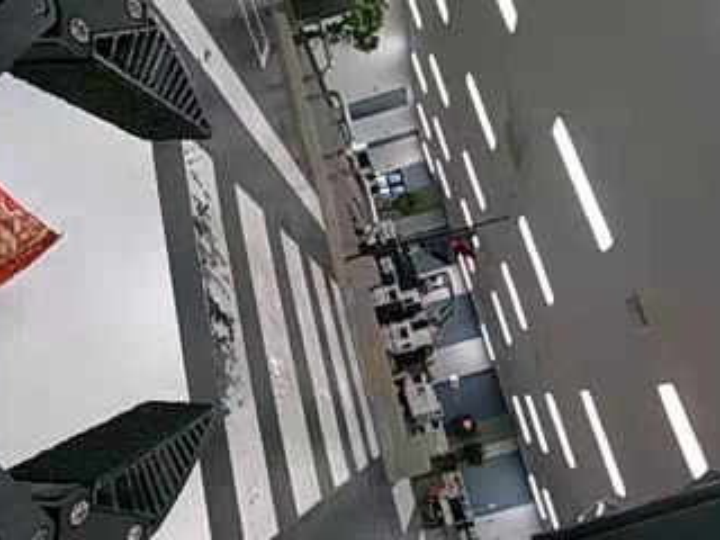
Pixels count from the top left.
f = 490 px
1. Tell me the distance from the viewpoint to point x=667, y=309. Use m.
3.33 metres.
2. Tell me the distance from the viewpoint to point x=365, y=383. Use m.
6.50 metres.
3. Tell me the distance from the viewpoint to point x=48, y=336. Use m.
0.43 metres.
4. Tell me the distance from the viewpoint to point x=228, y=244. Use m.
3.07 metres.
5. Tell me the distance from the viewpoint to point x=626, y=415. Use m.
4.75 metres.
6. Tell me the distance from the viewpoint to point x=273, y=451. Use m.
2.83 metres.
7. Distance of point x=277, y=446 from the lens? Use m.
2.92 metres.
